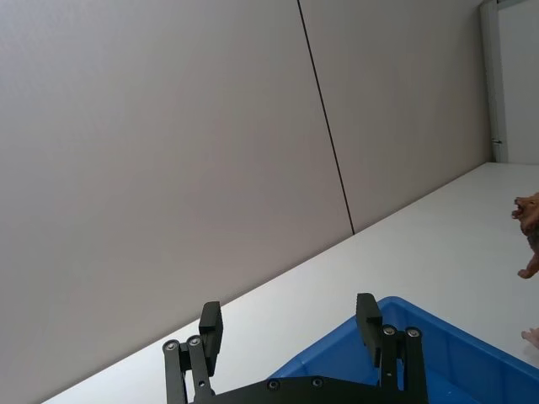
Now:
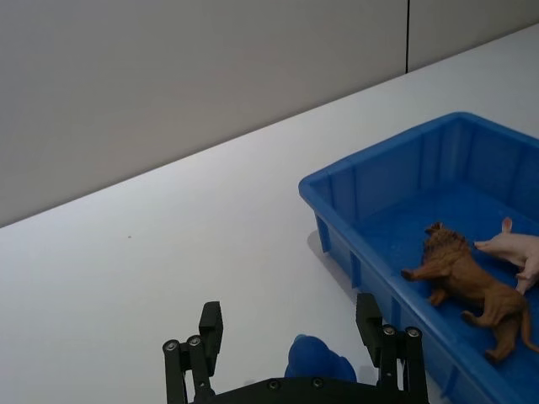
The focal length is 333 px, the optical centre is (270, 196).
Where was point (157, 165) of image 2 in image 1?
[128, 356]
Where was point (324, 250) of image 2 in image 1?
out of view
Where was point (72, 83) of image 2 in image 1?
[48, 295]
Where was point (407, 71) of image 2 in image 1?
[353, 232]
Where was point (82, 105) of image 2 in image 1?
[56, 312]
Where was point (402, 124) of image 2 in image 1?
[355, 291]
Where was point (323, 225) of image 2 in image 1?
out of view
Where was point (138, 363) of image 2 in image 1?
out of view
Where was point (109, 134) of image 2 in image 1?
[80, 334]
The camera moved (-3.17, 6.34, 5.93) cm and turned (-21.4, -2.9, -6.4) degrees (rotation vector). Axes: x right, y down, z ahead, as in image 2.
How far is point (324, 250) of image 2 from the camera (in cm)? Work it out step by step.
Match in image 1: out of view, so can't triangulate
Depth by eye ≈ 28.6 cm
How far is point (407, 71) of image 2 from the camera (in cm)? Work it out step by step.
Match in image 1: (353, 232)
Lens distortion: small
With the camera's turn undone = (353, 232) rotated by (21.4, 2.9, 6.4) degrees = (376, 116)
Disparity in y = 116 - 71 = 45 px
Pixels from centre = 116 - 196 = -80 px
Depth = (focal length · move down - pixels from centre · move ahead) / disparity = (333 · 6.34 - (-80) · 5.93) / 45 = (2111.22 - (-474.4)) / 45 = 2585.62 / 45 = 57.5 cm
